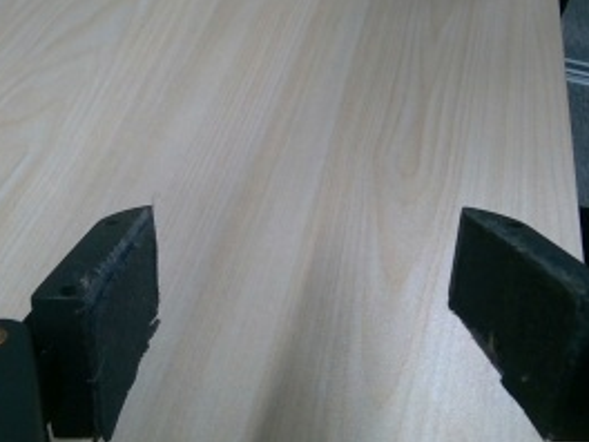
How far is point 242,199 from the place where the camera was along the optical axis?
0.639ft

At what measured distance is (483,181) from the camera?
20.9cm

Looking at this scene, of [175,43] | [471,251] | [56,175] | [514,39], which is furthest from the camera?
[514,39]

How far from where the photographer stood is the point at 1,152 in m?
0.198

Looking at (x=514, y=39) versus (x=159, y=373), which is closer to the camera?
(x=159, y=373)

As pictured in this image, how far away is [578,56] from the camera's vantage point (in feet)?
4.366

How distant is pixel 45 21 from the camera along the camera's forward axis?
0.814ft

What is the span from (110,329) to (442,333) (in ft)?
0.413

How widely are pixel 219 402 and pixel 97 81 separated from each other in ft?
0.529

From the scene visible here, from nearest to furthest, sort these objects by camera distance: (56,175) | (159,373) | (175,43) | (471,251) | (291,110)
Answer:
(471,251)
(159,373)
(56,175)
(291,110)
(175,43)

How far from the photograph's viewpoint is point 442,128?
0.736 feet

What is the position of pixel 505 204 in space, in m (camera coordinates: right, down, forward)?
(0.086, -0.007, 0.203)

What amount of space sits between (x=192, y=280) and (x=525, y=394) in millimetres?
118

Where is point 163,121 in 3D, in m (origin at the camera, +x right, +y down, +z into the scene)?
(-0.059, -0.045, 0.214)

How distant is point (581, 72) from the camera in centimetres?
129.7

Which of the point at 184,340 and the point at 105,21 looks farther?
the point at 105,21

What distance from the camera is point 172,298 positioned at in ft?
0.557

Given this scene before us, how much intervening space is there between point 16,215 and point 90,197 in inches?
1.12

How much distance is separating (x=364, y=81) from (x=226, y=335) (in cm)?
14.2

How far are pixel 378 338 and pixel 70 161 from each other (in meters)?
0.142

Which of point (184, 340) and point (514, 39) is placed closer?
point (184, 340)

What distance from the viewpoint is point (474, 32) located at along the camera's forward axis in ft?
0.869

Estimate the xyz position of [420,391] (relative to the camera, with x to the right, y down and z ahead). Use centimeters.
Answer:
(4.0, 5.5, 15.9)
